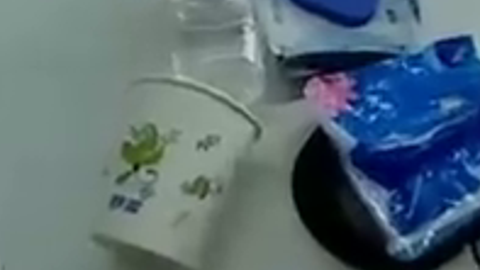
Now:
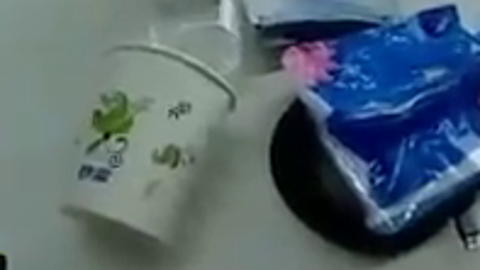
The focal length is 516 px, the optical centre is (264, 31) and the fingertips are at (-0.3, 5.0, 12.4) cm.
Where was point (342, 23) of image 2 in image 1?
[361, 54]
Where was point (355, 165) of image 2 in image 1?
[376, 194]
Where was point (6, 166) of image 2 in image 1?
[30, 191]
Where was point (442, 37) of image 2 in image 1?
[458, 68]
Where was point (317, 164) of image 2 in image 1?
[339, 191]
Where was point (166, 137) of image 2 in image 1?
[196, 169]
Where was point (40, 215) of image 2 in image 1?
[66, 238]
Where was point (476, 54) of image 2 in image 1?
out of view
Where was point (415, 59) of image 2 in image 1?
[433, 90]
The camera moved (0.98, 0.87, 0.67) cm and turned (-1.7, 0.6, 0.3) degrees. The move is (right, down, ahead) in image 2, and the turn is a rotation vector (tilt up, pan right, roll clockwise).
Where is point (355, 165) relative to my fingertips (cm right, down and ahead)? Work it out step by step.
In image 1: (376, 194)
Lens distortion: too large to triangulate
Depth ≈ 22.9 cm
Right of the camera ≈ 4.2 cm
Down from the camera ≈ 6.2 cm
From the fingertips = (right, down, depth) − fingertips = (4.2, 6.2, 22.9) − (-0.3, 5.0, 12.4) = (4.5, 1.2, 10.5) cm
Between the fingers? no
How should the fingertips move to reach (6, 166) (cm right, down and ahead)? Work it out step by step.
In image 1: (30, 191)
Lens distortion: too large to triangulate
Depth ≈ 25.7 cm
Right of the camera ≈ -14.5 cm
Down from the camera ≈ 7.6 cm
From the fingertips = (right, down, depth) − fingertips = (-14.5, 7.6, 25.7) − (-0.3, 5.0, 12.4) = (-14.2, 2.6, 13.3) cm
Between the fingers? no
